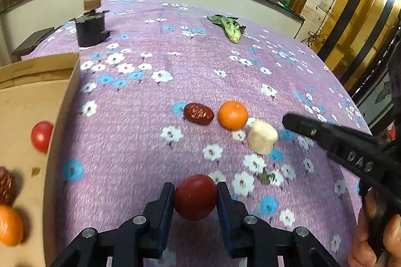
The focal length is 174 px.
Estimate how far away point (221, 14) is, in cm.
48.5
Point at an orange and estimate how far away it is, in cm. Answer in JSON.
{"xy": [233, 115], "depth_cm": 17.6}
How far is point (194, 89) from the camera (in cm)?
21.5
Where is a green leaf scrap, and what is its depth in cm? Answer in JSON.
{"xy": [265, 179], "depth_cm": 16.5}
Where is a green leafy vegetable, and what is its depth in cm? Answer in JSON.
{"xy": [230, 28], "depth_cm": 35.3}
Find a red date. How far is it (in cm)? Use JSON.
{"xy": [199, 113], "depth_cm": 17.5}
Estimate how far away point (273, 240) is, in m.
0.060
